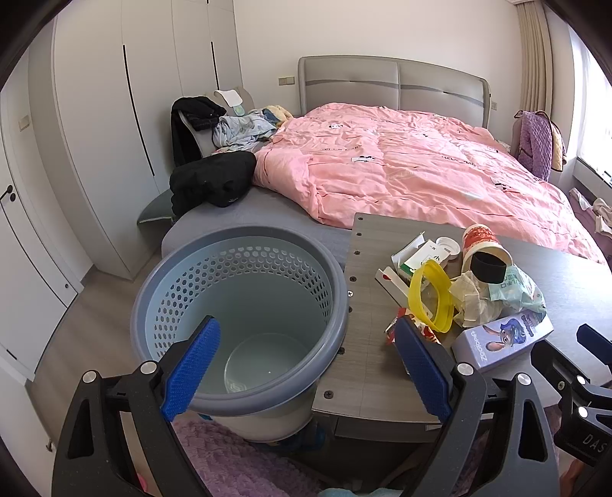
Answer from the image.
the bin near (x=245, y=245) depth from viewpoint (mm) = 358
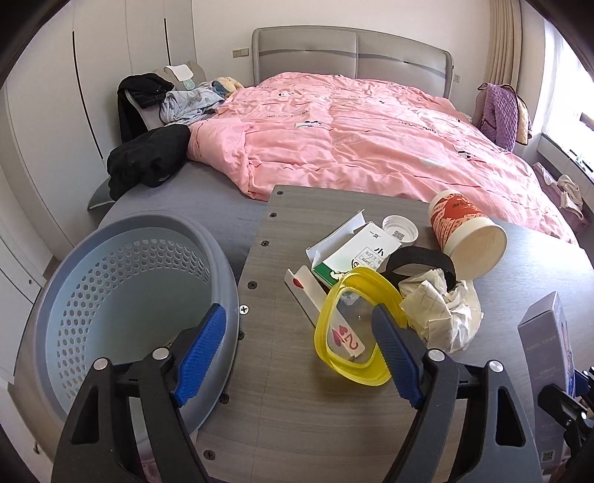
the red-printed playing card near (x=347, y=340) depth from viewpoint (mm) = 146
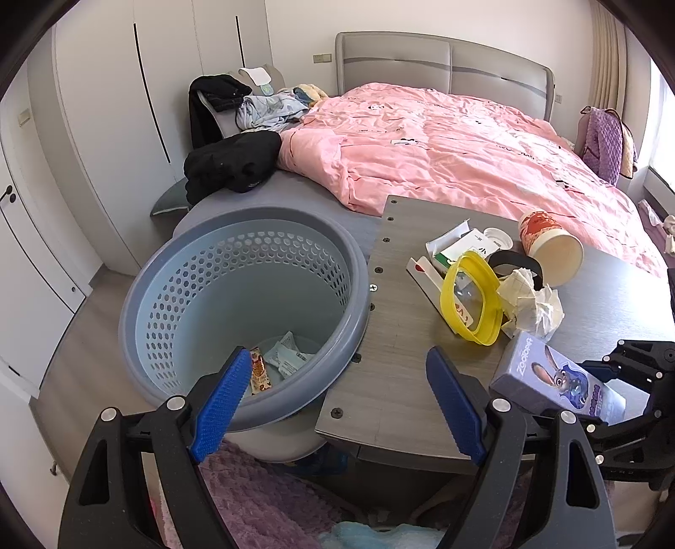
the point at (x=175, y=433) depth from viewpoint (mm) = 55
